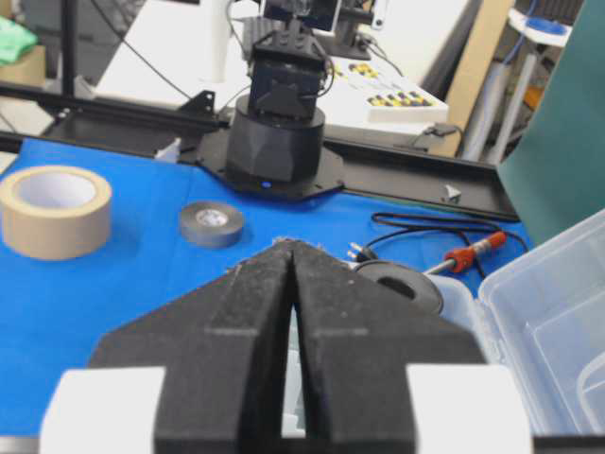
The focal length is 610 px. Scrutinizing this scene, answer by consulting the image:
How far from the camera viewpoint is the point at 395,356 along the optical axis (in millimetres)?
83

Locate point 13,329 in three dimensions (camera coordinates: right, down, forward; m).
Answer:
(-0.243, 0.080, 0.524)

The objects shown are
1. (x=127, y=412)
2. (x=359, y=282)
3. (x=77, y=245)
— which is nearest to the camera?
(x=127, y=412)

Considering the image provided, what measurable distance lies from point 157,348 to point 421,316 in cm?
4.1

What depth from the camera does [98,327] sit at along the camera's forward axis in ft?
1.764

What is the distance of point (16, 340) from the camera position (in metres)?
0.513

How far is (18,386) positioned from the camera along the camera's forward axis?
47.3cm

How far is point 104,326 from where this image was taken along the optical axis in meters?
0.539

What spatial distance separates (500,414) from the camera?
77 millimetres

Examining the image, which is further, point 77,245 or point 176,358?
point 77,245

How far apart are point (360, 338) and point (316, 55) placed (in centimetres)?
62.5

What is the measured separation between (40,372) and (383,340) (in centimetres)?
46.5

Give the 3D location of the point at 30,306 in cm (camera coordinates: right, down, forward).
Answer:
(-24.0, 6.4, 55.0)

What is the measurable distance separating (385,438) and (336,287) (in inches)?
1.57

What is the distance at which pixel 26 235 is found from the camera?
1.947 ft

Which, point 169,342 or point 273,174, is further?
point 273,174

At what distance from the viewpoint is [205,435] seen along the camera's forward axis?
0.252 ft

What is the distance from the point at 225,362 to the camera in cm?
8.2

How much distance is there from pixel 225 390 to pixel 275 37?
635 millimetres

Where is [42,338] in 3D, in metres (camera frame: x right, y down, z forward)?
(-0.217, 0.087, 0.519)

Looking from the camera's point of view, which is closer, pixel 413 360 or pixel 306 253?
pixel 413 360

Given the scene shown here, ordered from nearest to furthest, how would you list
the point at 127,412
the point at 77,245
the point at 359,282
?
the point at 127,412, the point at 359,282, the point at 77,245

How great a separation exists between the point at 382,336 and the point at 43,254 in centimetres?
58.2
